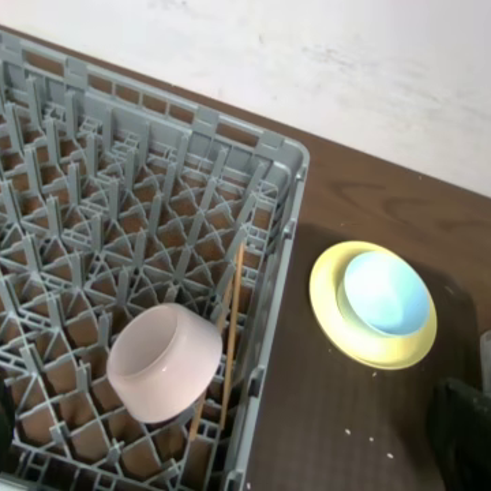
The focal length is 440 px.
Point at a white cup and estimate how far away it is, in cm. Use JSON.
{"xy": [164, 359], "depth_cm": 39.4}
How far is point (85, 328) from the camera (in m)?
0.51
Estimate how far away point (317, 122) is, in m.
0.75
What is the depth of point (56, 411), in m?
0.46
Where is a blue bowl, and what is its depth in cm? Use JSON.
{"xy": [382, 291], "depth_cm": 61.2}
